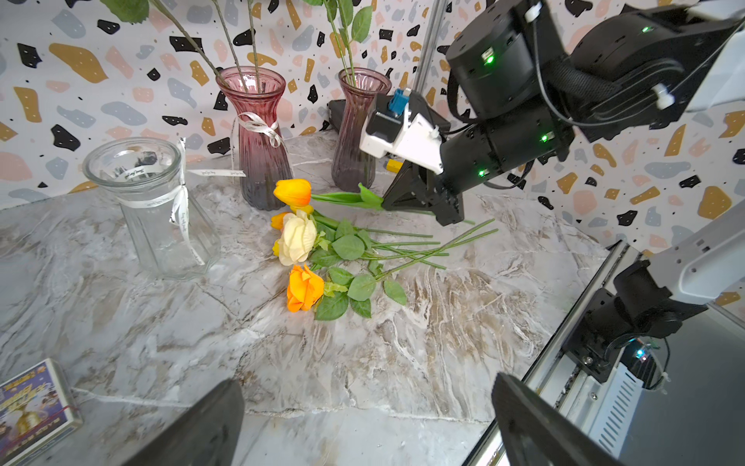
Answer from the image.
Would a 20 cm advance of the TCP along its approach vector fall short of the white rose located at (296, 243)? Yes
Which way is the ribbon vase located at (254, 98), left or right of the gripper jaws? Relative to my fingers, the ribbon vase located at (254, 98) is on my left.
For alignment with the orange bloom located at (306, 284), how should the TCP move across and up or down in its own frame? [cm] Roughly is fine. To center the orange bloom located at (306, 284) on the tool axis, the gripper moves 9 cm to the left and 14 cm down.
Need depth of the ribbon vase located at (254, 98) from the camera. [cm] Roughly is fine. The distance between the lens and the ribbon vase located at (254, 98) is 37 cm.
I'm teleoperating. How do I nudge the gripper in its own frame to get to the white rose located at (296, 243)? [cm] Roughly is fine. Measured from the fingertips in the gripper's own frame, the white rose located at (296, 243) lies 11 cm to the left, 9 cm down and 30 cm forward.
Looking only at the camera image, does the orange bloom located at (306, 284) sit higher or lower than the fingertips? In the camera image, the orange bloom located at (306, 284) appears higher than the fingertips.
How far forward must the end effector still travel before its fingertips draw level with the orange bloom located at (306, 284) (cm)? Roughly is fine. For the fingertips to be even with the orange bloom located at (306, 284), the arm must advance 26 cm.
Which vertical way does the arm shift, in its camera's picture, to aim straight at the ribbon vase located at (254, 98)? Per the wrist feed, pointing the jaws at the ribbon vase located at (254, 98) needs a move up.
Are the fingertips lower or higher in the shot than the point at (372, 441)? In the shot, the fingertips appear higher than the point at (372, 441).
